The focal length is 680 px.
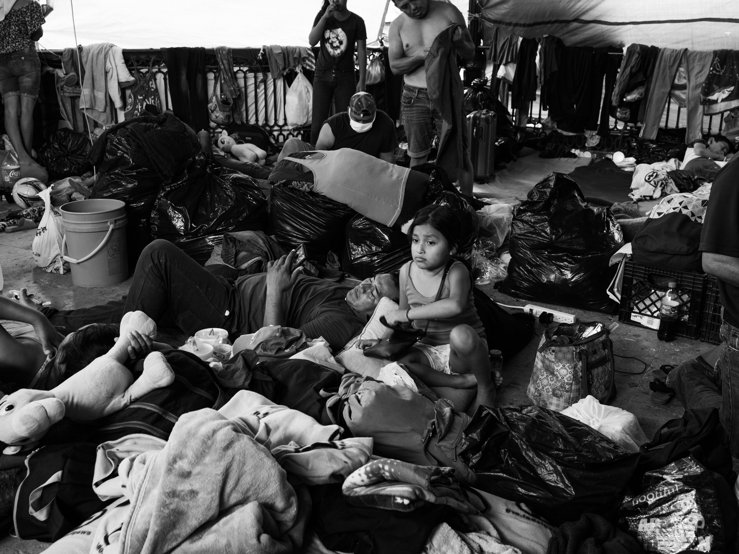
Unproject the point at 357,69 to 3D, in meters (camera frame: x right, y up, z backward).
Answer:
(-0.15, 2.68, -8.84)

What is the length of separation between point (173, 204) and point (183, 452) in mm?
3188

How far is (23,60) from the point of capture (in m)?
7.26

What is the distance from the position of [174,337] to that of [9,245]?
248 cm

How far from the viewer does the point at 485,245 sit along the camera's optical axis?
5.15 metres

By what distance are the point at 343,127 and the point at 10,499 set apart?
4.09 meters

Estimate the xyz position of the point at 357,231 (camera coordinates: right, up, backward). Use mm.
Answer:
(-77, 303, -4578)

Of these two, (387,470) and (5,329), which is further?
(5,329)

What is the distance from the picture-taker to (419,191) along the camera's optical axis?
447 centimetres

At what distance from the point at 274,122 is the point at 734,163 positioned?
25.3 feet

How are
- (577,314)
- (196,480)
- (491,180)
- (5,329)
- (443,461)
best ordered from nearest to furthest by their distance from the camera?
1. (196,480)
2. (443,461)
3. (5,329)
4. (577,314)
5. (491,180)

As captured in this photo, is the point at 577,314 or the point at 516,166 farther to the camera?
the point at 516,166

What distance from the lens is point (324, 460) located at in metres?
2.16

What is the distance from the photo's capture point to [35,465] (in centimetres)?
221

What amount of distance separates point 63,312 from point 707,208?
342 centimetres

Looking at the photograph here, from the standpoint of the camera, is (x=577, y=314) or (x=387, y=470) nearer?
(x=387, y=470)

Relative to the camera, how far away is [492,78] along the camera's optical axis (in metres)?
10.2

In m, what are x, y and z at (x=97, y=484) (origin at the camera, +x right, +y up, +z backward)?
(-0.85, -0.65, -2.15)

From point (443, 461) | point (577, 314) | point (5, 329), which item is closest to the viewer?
point (443, 461)

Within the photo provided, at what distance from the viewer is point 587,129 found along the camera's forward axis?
995cm

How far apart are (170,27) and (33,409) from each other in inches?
400

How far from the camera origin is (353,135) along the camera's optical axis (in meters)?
5.76

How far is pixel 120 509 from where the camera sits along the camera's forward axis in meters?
2.02
